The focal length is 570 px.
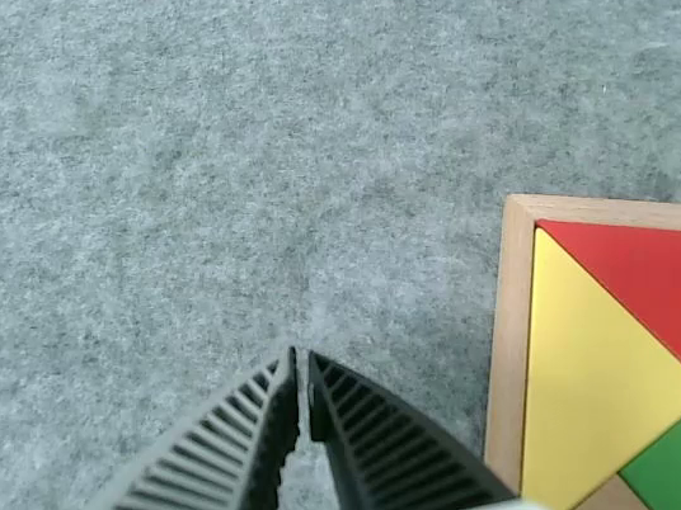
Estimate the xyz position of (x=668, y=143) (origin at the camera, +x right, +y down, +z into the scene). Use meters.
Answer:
(0.118, -0.040, 0.203)

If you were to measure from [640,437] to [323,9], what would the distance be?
213mm

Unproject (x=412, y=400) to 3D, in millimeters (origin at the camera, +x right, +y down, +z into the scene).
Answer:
(23, 46, 181)

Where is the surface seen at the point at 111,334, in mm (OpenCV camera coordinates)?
(-82, 29, 209)

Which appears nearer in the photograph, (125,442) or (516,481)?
(516,481)

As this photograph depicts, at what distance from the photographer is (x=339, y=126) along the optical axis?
0.760 feet

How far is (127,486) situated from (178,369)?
115 millimetres

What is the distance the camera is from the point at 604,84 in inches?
8.61

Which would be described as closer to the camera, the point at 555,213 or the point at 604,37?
the point at 555,213

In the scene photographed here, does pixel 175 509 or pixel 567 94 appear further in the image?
pixel 567 94

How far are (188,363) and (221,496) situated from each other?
0.392 ft

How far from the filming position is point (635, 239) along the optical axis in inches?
7.06

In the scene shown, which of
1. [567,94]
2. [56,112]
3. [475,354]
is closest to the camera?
[475,354]

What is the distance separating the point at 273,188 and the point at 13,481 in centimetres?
13.5

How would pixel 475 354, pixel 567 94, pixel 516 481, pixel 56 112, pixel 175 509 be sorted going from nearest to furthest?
pixel 175 509 → pixel 516 481 → pixel 475 354 → pixel 567 94 → pixel 56 112

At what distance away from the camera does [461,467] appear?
90mm

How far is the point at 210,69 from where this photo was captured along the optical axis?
0.842ft

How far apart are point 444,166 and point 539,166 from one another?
35 millimetres

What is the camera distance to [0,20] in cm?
29.4

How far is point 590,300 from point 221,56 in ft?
0.607

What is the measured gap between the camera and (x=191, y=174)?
233 mm

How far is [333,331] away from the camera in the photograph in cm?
19.5

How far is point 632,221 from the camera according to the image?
182 mm
